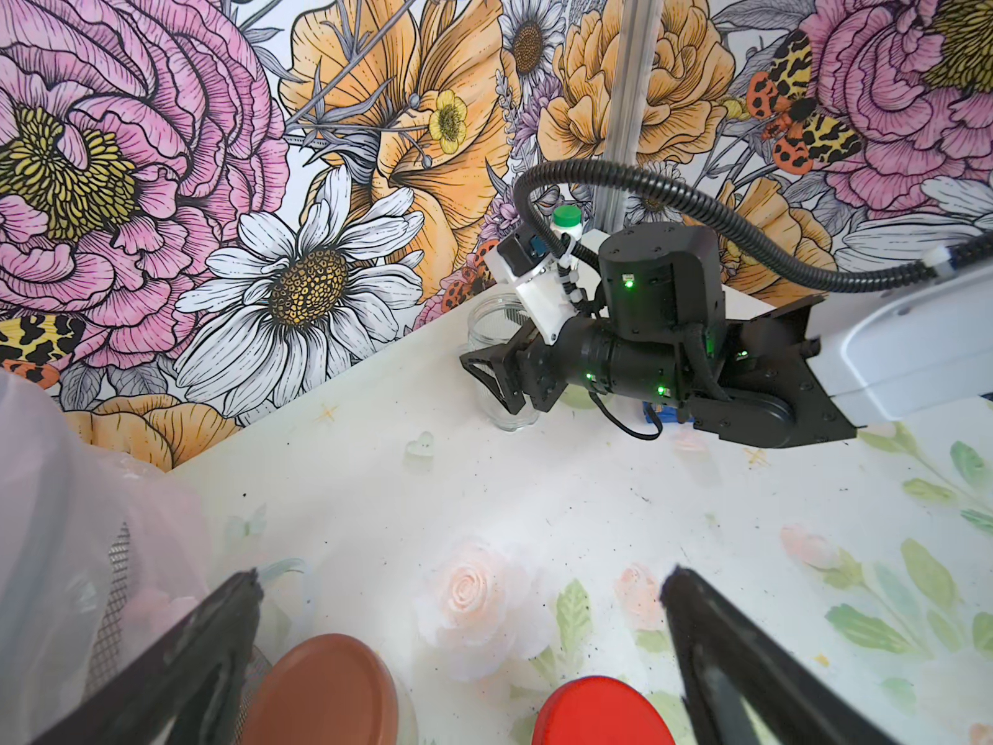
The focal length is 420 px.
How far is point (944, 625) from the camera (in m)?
0.328
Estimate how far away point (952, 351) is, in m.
0.198
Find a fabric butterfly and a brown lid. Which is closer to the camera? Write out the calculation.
Fabric butterfly: at (809, 135), depth: about 53.1 cm
Brown lid: at (325, 699), depth: about 23.4 cm
Comparison: 23.4 < 53.1
Closer: brown lid
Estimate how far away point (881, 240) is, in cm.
52.4
